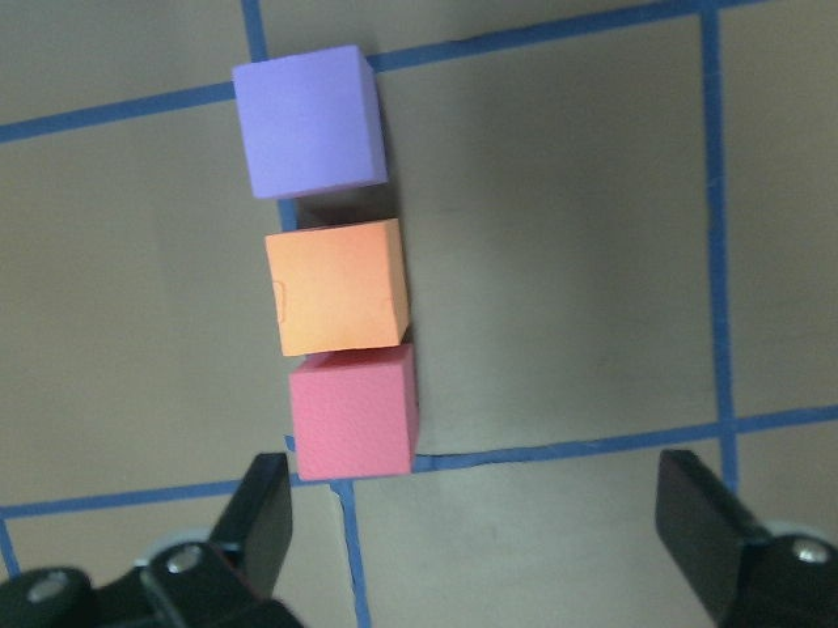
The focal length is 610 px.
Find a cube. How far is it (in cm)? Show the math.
Pixel: (309, 118)
Endpoints: (299, 55), (323, 192)
Size in pixels = √((323 - 299)² + (192 - 55)²) = 139 px
Real size ≈ 6.4 cm
Depth = focal length · real size / size in pixels = 610 · 6.4 / 139 = 28.1 cm
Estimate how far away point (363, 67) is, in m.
0.294
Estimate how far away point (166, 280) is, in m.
0.367
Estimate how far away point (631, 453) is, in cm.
37.0
